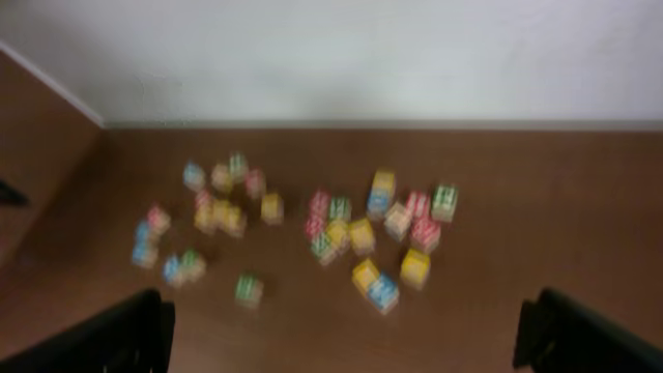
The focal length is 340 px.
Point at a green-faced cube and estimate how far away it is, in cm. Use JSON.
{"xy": [445, 196], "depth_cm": 50.3}
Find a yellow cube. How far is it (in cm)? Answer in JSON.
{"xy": [365, 273], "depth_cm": 47.8}
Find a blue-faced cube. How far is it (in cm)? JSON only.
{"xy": [383, 290], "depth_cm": 45.6}
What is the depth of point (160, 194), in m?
0.754
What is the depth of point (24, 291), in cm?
72.5
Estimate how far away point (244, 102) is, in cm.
73.8
